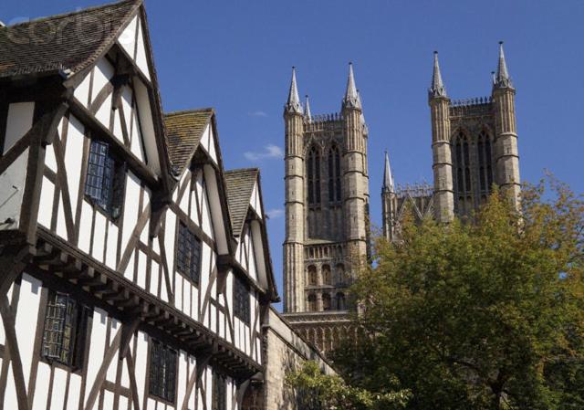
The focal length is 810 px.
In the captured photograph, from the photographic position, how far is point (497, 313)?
21.4 metres

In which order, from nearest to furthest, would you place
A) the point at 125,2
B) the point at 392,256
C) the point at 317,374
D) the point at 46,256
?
the point at 46,256 < the point at 125,2 < the point at 317,374 < the point at 392,256

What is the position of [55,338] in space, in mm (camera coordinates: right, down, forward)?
(-3369, 1895, 11500)

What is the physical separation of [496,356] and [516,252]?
2924mm

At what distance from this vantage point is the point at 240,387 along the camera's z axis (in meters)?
19.8

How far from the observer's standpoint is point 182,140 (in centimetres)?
1706

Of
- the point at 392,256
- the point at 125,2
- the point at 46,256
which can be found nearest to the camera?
the point at 46,256

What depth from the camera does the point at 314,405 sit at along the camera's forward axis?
25.1m

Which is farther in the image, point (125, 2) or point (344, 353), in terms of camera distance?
point (344, 353)

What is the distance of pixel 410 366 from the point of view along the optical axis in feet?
76.5

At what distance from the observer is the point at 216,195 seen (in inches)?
722

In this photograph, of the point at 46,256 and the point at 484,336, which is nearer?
the point at 46,256

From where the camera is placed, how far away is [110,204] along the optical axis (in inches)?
524

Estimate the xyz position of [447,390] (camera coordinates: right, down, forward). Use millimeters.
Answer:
(4345, 5174, 22578)

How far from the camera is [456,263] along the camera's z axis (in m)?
23.1

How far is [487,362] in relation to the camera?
22.4 metres

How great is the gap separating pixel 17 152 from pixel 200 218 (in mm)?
6789

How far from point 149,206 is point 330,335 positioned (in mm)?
60964

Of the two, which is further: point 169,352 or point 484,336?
point 484,336

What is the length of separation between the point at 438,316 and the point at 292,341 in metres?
4.39

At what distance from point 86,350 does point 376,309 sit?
14.2 metres

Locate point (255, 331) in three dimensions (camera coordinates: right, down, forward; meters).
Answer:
(-0.92, 3.24, 20.64)

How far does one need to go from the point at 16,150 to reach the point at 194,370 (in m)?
7.46
